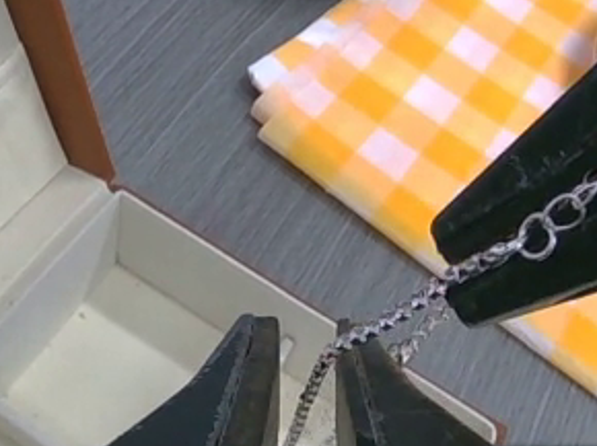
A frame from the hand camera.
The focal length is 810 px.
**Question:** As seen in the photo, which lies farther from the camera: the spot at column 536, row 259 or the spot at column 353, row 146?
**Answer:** the spot at column 353, row 146

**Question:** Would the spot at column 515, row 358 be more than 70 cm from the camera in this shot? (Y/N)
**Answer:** N

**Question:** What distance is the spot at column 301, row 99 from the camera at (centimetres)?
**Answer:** approx. 41.1 cm

